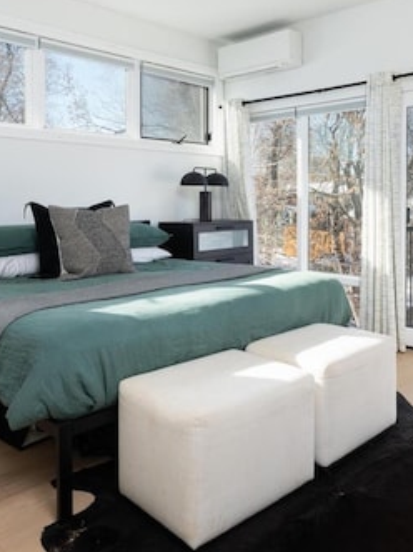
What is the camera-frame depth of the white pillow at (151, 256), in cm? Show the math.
Opposite edges: (131, 256), (171, 253)
Physical span across the line of sight ≈ 30.5 cm
Apparent span = √((171 - 131)² + (256 - 253)²) = 40 px
Focal length ≈ 510 px
Distance = focal length × physical span / apparent span = 510 × 30.5 / 40 = 388.9 cm
